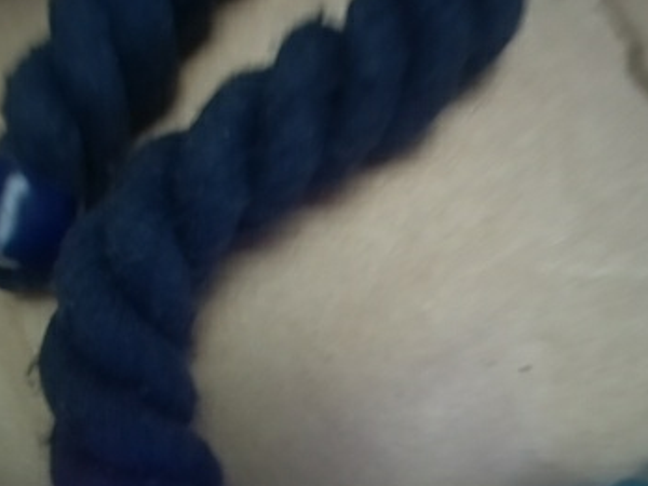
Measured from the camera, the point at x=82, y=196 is 3.2 inches away.
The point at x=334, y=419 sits 3.0 inches from the camera.
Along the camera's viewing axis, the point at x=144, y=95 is 3.3 inches out.
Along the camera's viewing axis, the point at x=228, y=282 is 3.2 inches out.
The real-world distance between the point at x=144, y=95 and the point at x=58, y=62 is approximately 0.4 inches.
